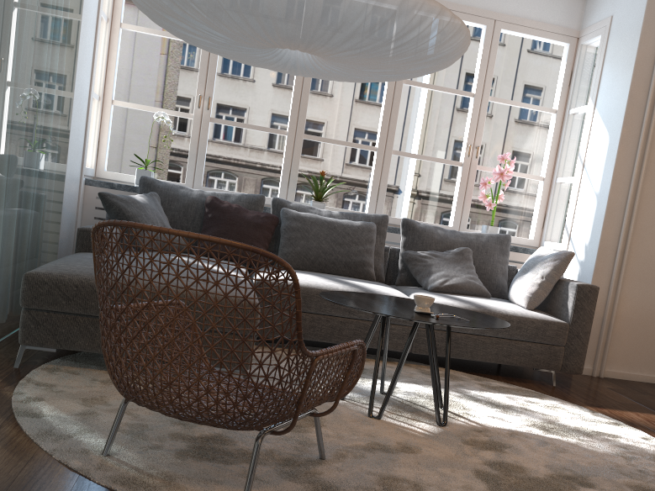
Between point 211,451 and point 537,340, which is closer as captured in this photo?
point 211,451

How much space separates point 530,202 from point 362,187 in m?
13.2

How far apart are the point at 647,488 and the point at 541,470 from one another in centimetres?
40

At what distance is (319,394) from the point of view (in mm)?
2153

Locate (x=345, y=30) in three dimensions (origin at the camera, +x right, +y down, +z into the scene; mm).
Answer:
(71, -784, 2826)

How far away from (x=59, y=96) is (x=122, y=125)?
5939 centimetres

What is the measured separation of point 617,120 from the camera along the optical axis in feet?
16.7

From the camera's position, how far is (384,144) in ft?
18.9

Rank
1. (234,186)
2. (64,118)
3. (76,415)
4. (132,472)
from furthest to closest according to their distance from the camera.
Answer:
(234,186)
(64,118)
(76,415)
(132,472)

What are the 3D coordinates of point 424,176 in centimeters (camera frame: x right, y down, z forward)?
(720, -505, 5572)

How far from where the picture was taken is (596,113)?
5403 millimetres

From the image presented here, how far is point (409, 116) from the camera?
58.4 m

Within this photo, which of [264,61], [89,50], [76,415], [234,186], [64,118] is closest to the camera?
[76,415]

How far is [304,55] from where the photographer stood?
11.2ft

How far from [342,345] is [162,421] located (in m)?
0.83

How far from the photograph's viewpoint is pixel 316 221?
4958 millimetres

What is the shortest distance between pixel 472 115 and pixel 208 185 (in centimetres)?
5664

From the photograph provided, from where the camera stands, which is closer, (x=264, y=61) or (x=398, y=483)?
(x=398, y=483)

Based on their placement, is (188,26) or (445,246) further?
(445,246)

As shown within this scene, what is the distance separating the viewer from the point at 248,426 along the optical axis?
1.99 meters

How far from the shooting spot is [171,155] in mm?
61748

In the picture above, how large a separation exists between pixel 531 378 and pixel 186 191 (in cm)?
255

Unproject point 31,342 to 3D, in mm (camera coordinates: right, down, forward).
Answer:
(-1215, 402, 3092)
